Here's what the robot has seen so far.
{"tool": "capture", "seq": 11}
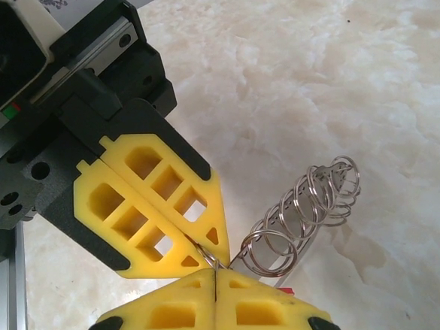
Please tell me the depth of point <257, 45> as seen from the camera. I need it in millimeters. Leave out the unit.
382
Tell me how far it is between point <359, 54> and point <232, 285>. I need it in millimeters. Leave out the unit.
328
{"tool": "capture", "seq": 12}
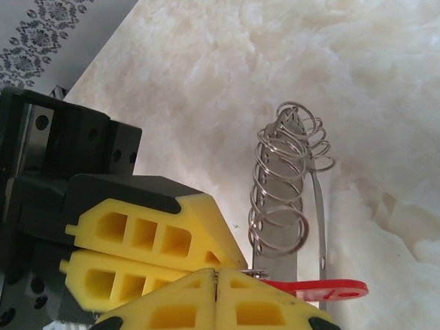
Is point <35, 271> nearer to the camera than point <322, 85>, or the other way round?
point <35, 271>
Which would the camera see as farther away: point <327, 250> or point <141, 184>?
point <327, 250>
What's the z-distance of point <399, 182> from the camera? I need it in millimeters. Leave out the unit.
199
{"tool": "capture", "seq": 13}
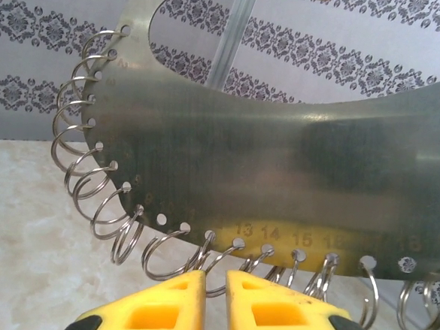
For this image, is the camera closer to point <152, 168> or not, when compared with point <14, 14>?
Yes.
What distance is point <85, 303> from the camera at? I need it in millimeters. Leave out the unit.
318
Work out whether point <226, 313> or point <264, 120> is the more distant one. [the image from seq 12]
point <264, 120>
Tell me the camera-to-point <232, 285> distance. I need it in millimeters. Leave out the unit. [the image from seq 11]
81
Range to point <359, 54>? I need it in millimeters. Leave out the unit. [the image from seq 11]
328
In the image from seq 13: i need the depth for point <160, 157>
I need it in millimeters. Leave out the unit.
96
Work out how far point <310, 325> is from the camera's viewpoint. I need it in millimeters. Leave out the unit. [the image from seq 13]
61
